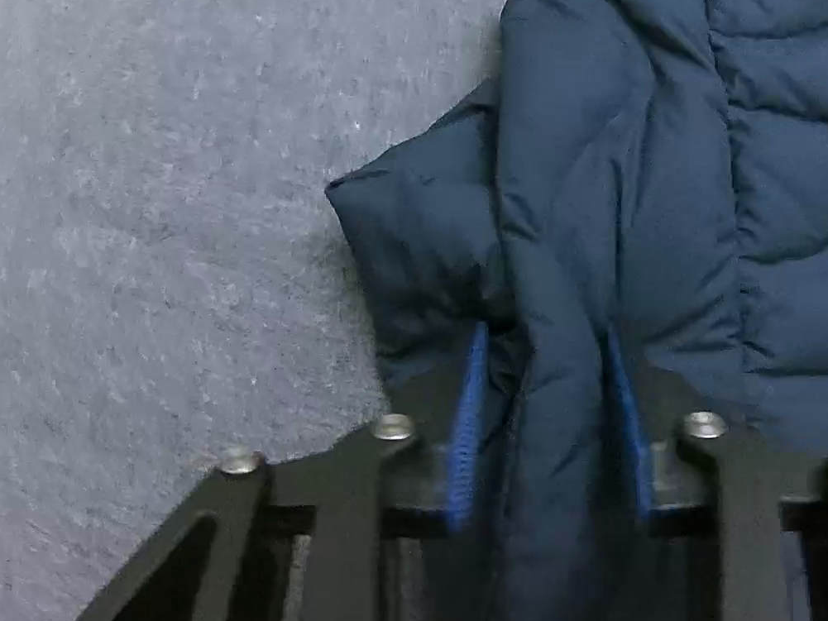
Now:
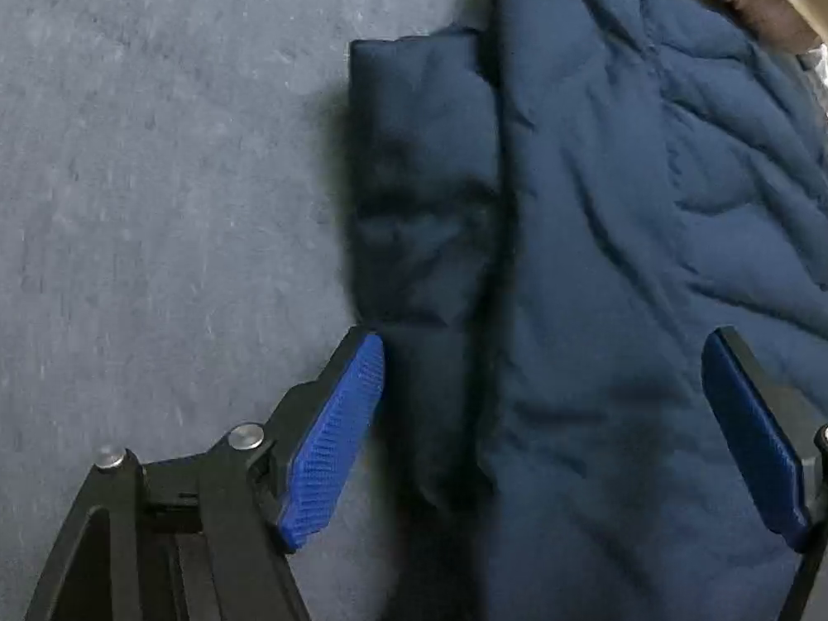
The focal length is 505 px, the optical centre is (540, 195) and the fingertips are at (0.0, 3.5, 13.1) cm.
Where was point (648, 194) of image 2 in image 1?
[701, 260]
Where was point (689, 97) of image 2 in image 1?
[776, 97]
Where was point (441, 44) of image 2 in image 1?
[431, 143]
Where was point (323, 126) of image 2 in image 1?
[331, 261]
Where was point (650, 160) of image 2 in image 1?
[705, 211]
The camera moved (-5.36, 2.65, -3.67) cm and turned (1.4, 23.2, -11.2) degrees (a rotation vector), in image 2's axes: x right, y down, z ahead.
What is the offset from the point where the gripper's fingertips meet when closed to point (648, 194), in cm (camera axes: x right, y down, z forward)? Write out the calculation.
Match in image 1: (701, 260)
Lens distortion: small
Corrected for the turn = (701, 260) rotated by (-1.4, -23.2, 11.2) degrees = (476, 279)
Disparity in x = 476 - 648 = -172 px
Pixels from centre = 476 - 540 = -64 px
Depth = (focal length · move right - pixels from centre · move ahead) / disparity = (505 · (-5.36) - (-64) · (-3.67)) / (-172) = (-2706.8 - 234.88) / (-172) = -2941.68 / (-172) = 17.1 cm
Right of the camera = (x - centre x) · depth / focal length = (648 - 540) · 17.1 / 505 = 3.7 cm
Down from the camera = (y - centre y) · depth / focal length = (194 - 195) · 17.1 / 505 = 0.0 cm
From the fingertips = (right, down, depth) - fingertips = (3.7, 0.0, 17.1) - (0.0, 3.5, 13.1) = (3.7, -3.5, 4.0) cm
Would the fingertips close on that exact spot? no
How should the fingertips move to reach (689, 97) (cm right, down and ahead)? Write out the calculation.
Match in image 1: (776, 97)
Lens distortion: noticeable, but triangulation still works here
Corrected for the turn = (776, 97) rotated by (-1.4, -23.2, 11.2) degrees = (569, 143)
Disparity in x = 569 - 689 = -120 px
Pixels from centre = 569 - 540 = 29 px
Depth = (focal length · move right - pixels from centre · move ahead) / disparity = (505 · (-5.36) - 29 · (-3.67)) / (-120) = (-2706.8 - (-106.43)) / (-120) = -2600.37 / (-120) = 21.7 cm
Right of the camera ≈ 6.7 cm
Down from the camera ≈ -4.4 cm
From the fingertips = (right, down, depth) - fingertips = (6.7, -4.4, 21.7) - (0.0, 3.5, 13.1) = (6.7, -7.9, 8.6) cm
Would the fingertips close on that exact spot? no
